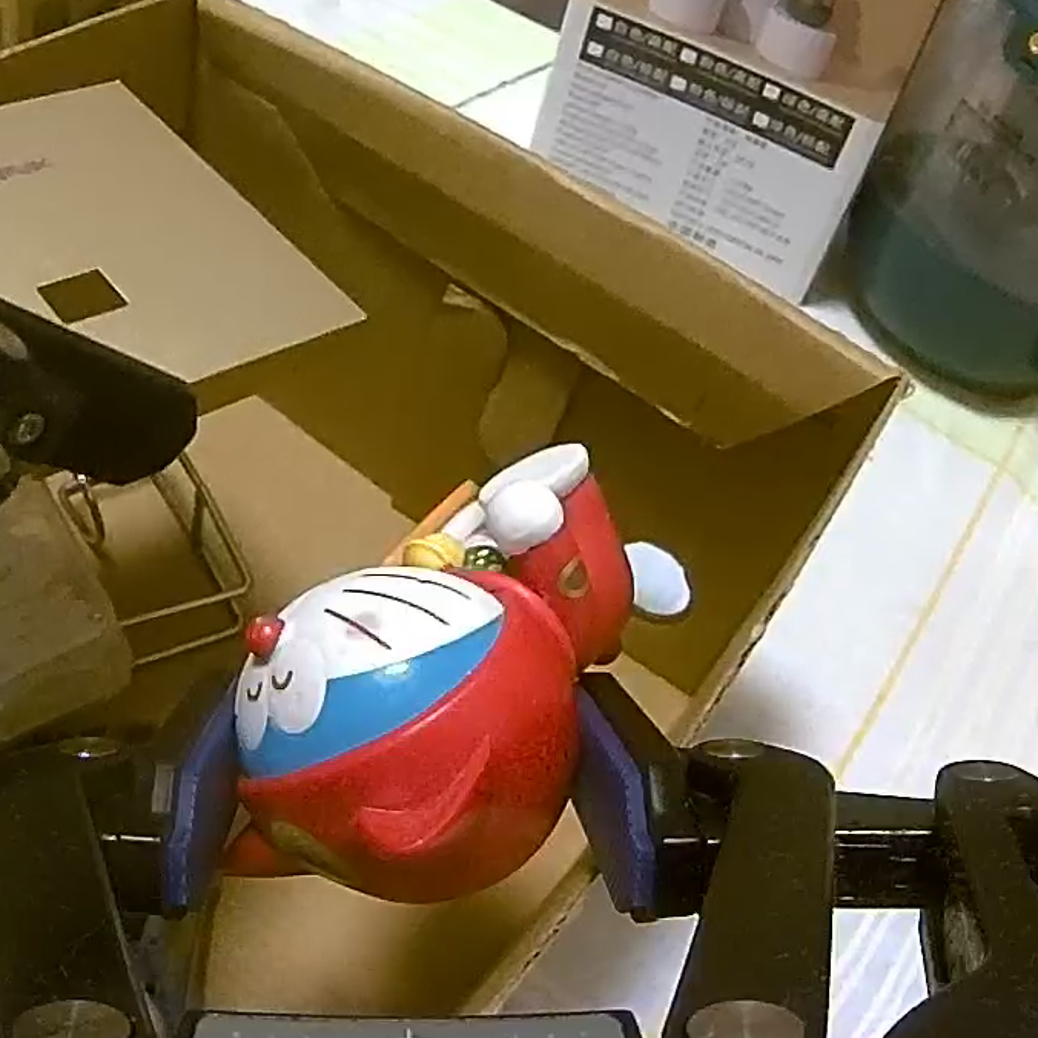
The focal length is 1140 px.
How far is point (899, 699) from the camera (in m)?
0.325
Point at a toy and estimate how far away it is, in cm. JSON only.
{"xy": [406, 722], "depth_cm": 10.6}
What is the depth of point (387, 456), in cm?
33.2
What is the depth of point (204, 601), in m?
0.303
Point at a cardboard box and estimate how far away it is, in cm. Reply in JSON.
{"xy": [720, 92], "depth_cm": 41.1}
